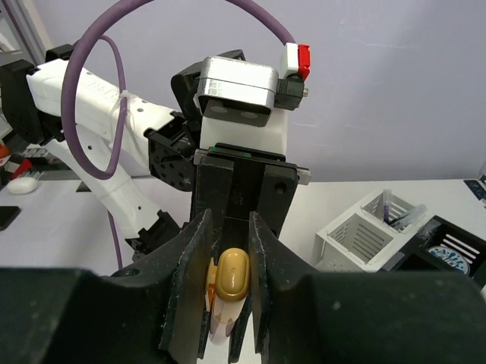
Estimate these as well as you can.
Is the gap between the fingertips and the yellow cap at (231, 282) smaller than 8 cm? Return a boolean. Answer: true
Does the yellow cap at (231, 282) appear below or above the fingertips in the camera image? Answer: below
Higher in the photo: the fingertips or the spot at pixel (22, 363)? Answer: the fingertips
